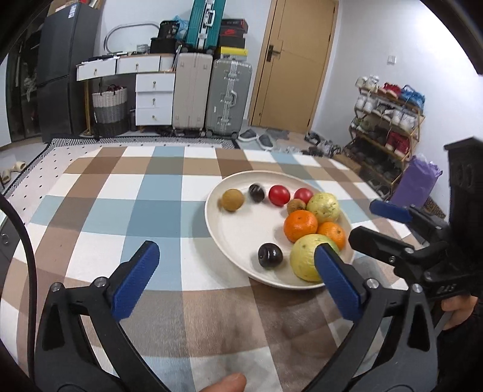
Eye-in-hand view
Hey, how wide's the dark plum?

0.025 meters

What's the depth of the green-yellow guava in this frame?

0.153 meters

How far away from the viewer does the brown round fruit sit?

0.227 meters

